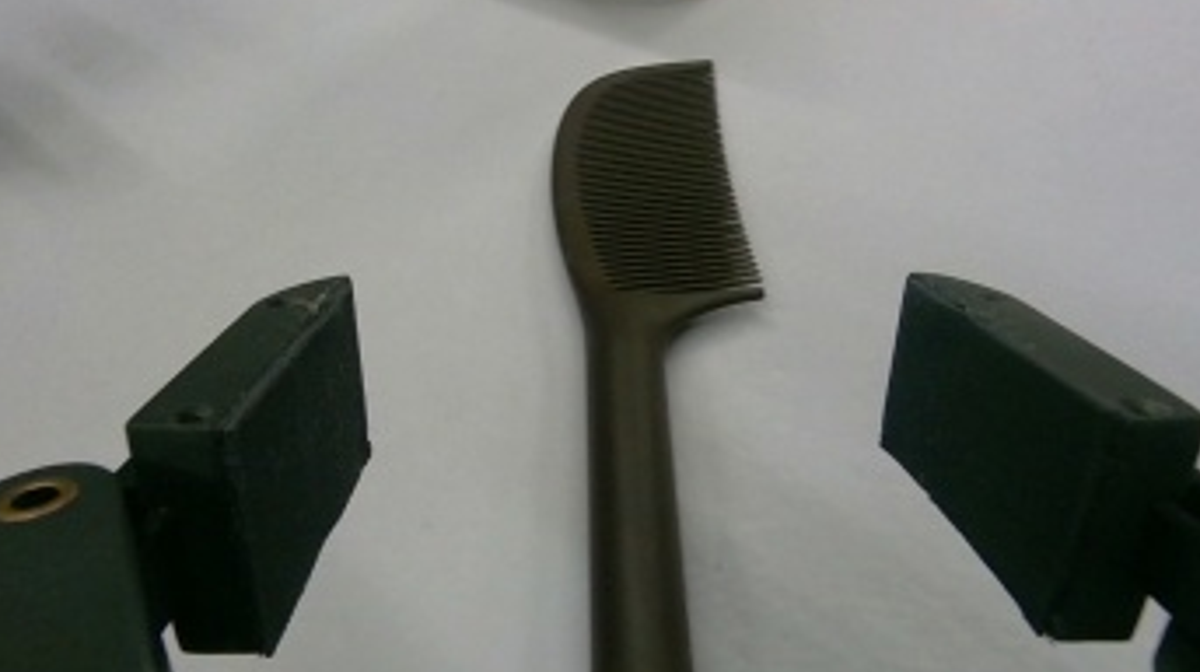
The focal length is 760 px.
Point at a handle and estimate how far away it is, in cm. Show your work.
Position in the image: (641, 652)
Edges: (592, 543), (676, 539)
Size in the image = √((676 − 592)² + (543 − 539)²) = 84 px
Real size ≈ 1.6 cm
Depth = focal length × real size / size in the image = 760 × 1.6 / 84 = 14.5 cm
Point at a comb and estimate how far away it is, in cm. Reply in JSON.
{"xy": [652, 243], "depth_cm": 20.1}
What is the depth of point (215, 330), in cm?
22.7
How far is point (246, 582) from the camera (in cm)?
7.2
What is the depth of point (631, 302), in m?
0.19
